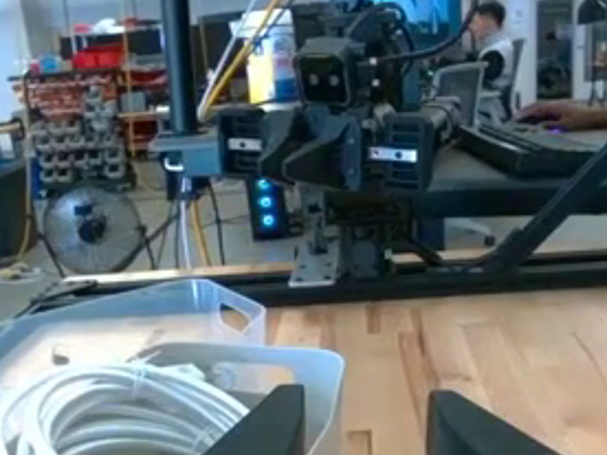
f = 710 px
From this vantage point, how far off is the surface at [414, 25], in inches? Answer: 22.1in
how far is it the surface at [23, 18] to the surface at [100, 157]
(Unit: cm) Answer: 77.8cm
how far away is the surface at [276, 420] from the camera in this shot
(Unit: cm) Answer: 9.1cm
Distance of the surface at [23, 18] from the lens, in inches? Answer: 145.7in
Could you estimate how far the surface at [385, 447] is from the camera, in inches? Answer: 14.6in
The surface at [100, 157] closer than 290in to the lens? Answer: yes
